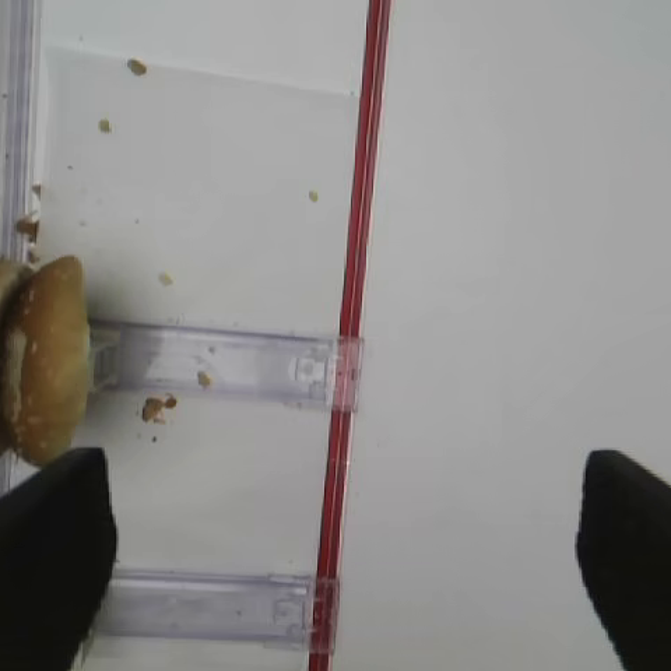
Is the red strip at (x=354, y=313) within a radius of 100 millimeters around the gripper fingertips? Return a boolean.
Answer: false
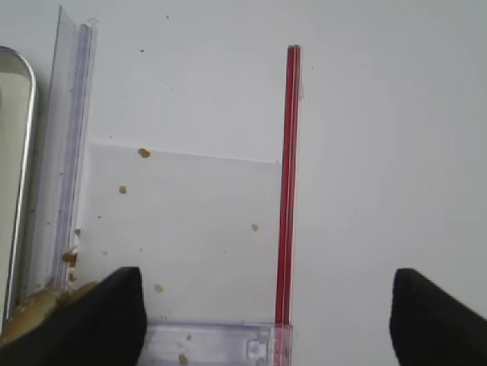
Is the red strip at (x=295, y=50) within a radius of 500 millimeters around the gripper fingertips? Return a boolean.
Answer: true
